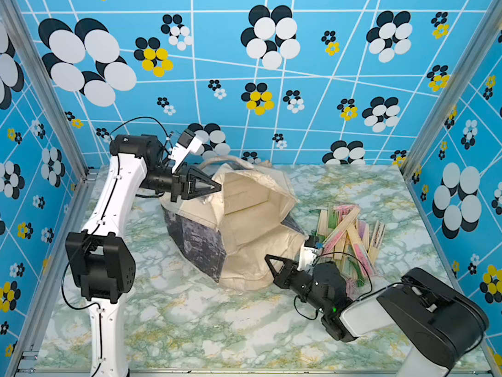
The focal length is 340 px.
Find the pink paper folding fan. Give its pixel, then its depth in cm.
(347, 215), 105.1 cm
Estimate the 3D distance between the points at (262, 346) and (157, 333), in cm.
26.7
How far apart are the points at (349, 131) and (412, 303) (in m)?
0.75
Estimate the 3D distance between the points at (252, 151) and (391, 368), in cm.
76.7
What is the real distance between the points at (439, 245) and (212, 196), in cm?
80.6
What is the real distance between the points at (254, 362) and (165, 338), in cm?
23.0
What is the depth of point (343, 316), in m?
0.69
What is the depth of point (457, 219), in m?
1.00
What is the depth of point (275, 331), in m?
0.87
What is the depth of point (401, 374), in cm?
61.3
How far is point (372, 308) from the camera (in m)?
0.60
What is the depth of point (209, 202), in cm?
75.1
